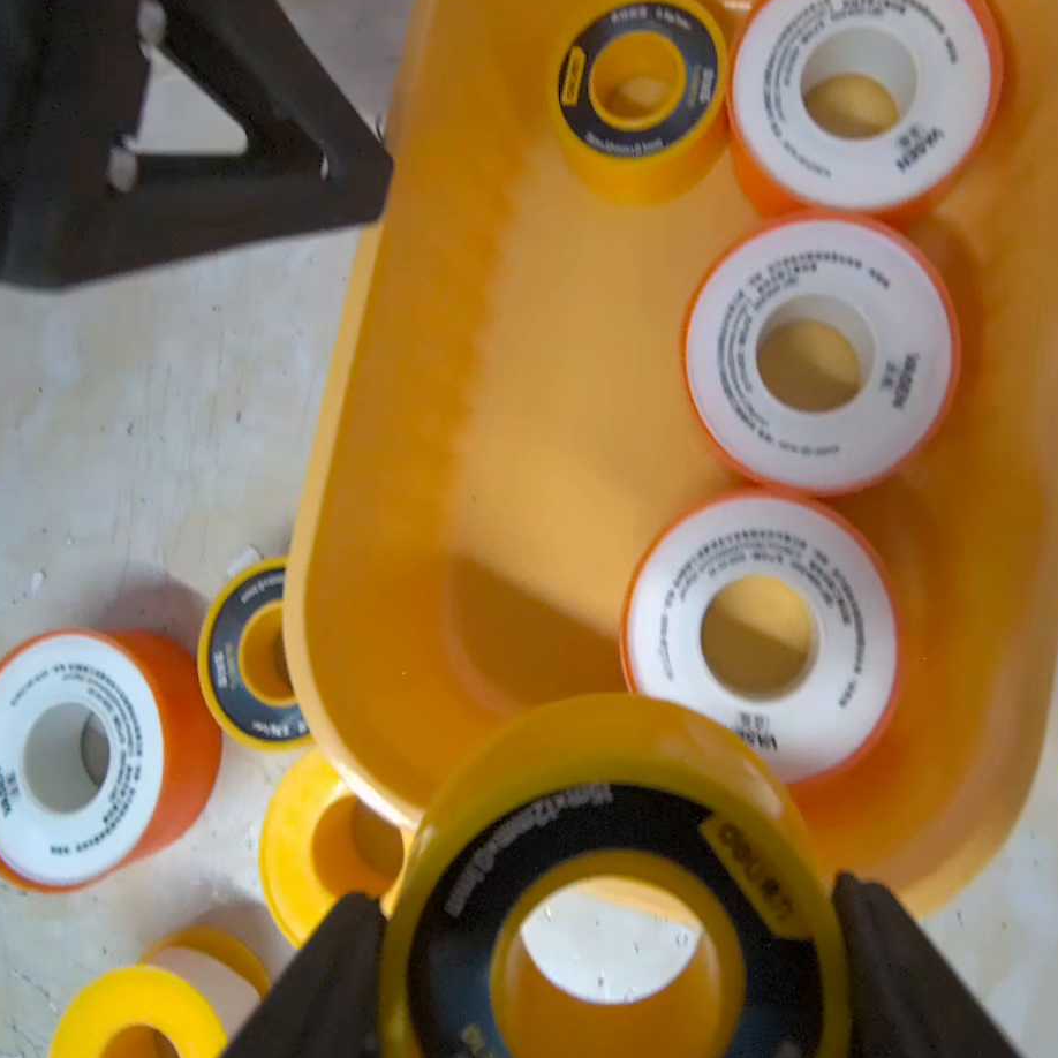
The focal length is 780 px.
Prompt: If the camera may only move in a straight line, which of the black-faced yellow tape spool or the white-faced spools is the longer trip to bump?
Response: the white-faced spools

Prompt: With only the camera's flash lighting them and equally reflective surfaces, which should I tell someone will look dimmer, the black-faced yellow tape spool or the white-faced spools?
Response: the white-faced spools

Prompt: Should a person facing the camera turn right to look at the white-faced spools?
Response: no

